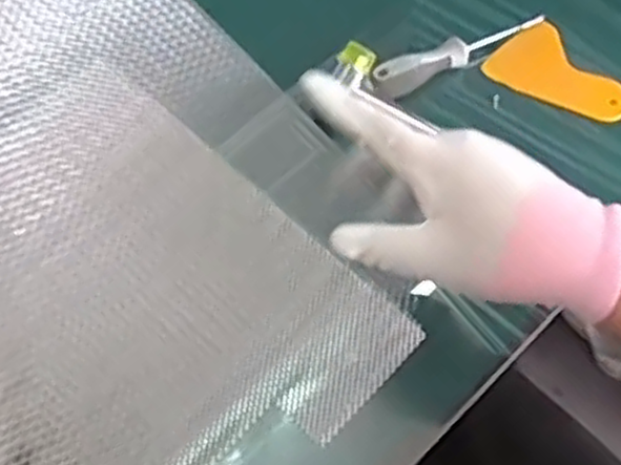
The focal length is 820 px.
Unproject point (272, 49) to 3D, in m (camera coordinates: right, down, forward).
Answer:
(-0.051, -0.243, 1.072)

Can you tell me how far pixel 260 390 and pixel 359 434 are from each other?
0.185 m

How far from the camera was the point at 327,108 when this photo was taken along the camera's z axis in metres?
0.420

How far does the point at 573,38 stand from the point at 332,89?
1.521 ft

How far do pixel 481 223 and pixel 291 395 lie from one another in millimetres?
192

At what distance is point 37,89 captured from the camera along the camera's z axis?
0.476 meters

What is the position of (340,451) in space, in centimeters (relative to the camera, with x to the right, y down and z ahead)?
(2.4, 17.9, 69.3)

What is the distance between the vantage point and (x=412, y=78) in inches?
24.05

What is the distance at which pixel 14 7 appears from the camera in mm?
458

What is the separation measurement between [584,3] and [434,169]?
44.1 centimetres

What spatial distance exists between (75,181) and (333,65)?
20.7 cm

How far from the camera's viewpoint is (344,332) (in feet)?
1.816

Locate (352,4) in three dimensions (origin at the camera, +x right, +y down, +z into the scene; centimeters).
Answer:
(5.2, -28.9, 102.2)

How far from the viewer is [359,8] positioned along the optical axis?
1.023m

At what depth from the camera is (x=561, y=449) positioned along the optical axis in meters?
0.724

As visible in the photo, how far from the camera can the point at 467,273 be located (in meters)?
0.419

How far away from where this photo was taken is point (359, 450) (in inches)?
27.36

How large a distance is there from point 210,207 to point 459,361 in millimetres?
256
